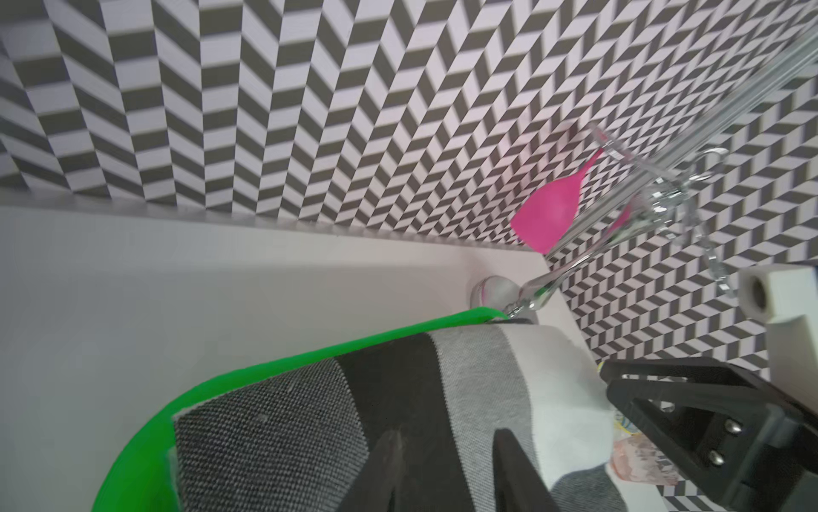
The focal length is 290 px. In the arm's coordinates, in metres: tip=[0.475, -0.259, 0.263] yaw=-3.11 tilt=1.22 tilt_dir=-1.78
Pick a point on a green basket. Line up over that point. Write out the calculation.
Green basket: pixel (137, 487)
Spot straight below the gripper: (318, 464)
Error right in the picture ≈ -0.083 m
Error up in the picture ≈ -0.011 m
Picture right, in the arm's axes = (cos(yaw), sin(yaw)) = (cos(-3.11), sin(-3.11)) = (-1.000, -0.032)
Picture up, in the arm's axes = (-sin(yaw), cos(yaw)) = (0.032, -1.000)
Move = error right * picture right + error up * picture up = -0.083 * (-1.000, -0.032) + (-0.011) * (0.032, -1.000) = (0.083, 0.014) m
New position = tip + move = (0.475, -0.259) + (0.083, 0.014) = (0.558, -0.245) m
Length of the move = sqrt(0.083^2 + 0.014^2) = 0.084 m
Lined up to begin with (within 0.02 m)? 0.084 >= 0.02, so no
